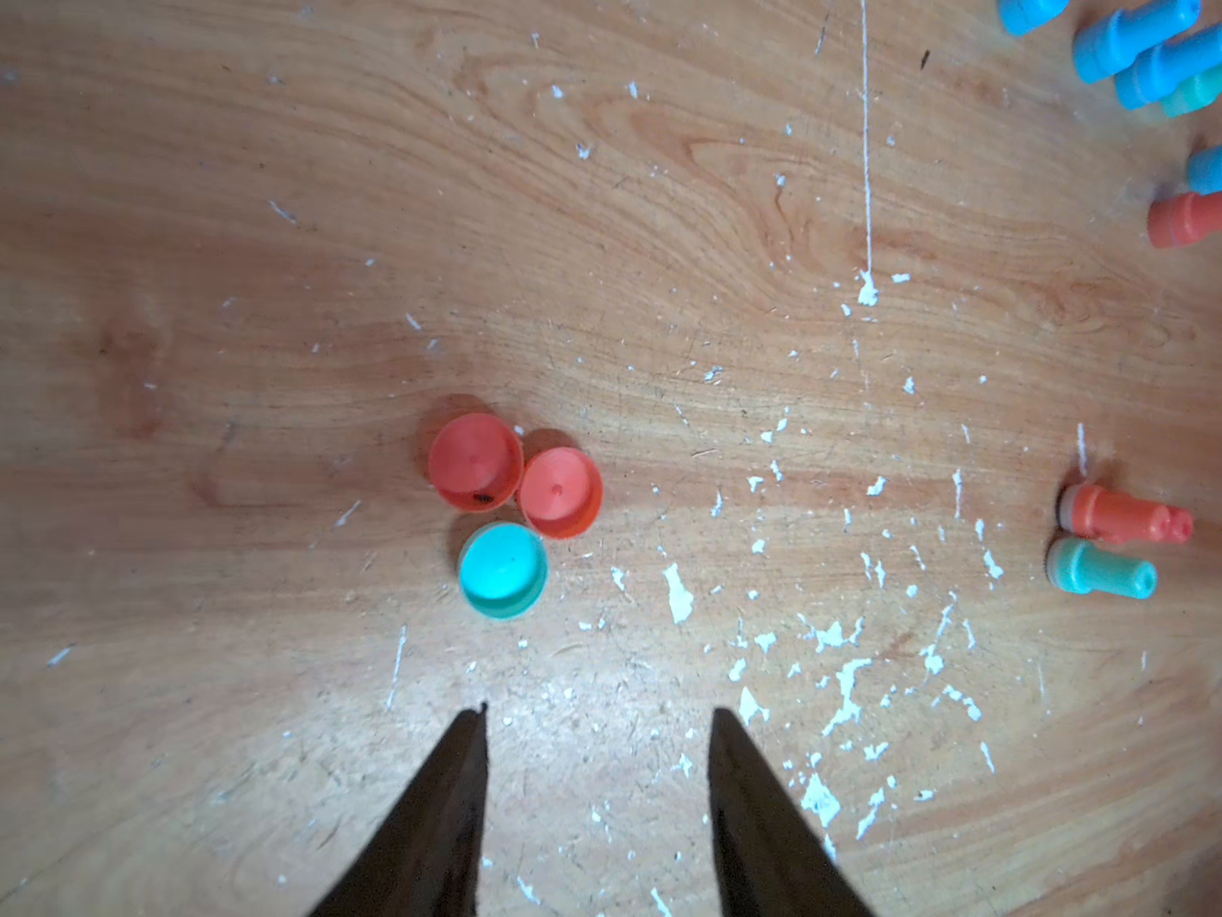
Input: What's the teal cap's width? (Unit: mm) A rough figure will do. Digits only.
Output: 27
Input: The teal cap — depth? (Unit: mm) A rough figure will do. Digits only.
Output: 153
